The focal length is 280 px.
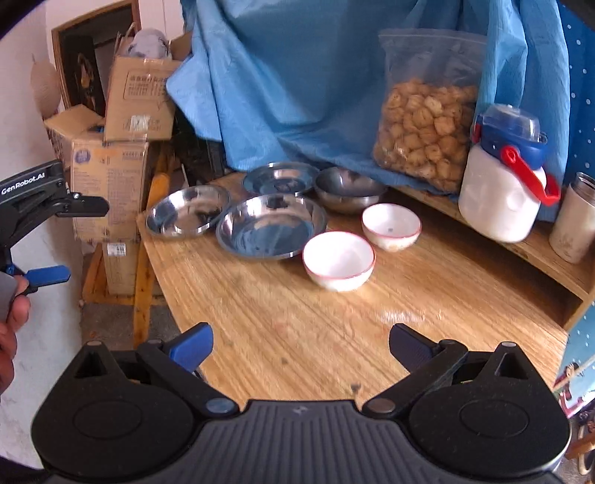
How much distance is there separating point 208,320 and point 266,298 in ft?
0.252

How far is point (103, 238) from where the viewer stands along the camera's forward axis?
0.612m

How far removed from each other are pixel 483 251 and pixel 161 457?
45.9cm

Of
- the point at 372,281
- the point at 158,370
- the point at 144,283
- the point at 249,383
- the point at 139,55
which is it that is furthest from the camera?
the point at 144,283

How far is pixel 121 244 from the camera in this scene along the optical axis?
0.666 meters

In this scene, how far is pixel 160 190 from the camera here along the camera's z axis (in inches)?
22.83

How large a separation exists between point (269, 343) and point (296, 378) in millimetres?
52

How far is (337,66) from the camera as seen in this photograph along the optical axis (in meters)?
0.406

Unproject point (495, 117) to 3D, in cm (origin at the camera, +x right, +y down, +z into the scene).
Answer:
(22.5, -16.4, 22.7)

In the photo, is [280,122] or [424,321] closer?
[424,321]

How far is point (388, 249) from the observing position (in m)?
0.369

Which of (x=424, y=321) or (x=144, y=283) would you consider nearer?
(x=424, y=321)

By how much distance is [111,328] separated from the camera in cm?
115.5

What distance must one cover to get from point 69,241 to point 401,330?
2.134 meters

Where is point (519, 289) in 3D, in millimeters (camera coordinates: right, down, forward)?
(313, 44, 301)

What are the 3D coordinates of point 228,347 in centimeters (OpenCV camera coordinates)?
(-8.0, 9.6, 28.3)

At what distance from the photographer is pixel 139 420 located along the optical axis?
0.044 metres

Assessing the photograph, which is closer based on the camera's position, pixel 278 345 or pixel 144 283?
pixel 278 345

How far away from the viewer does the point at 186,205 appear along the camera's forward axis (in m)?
0.492

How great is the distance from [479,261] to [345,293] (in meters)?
0.220

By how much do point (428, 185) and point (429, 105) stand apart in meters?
0.124

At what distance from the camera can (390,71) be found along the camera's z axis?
34.3 cm

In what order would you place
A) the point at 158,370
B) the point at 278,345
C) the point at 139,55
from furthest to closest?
the point at 139,55
the point at 278,345
the point at 158,370
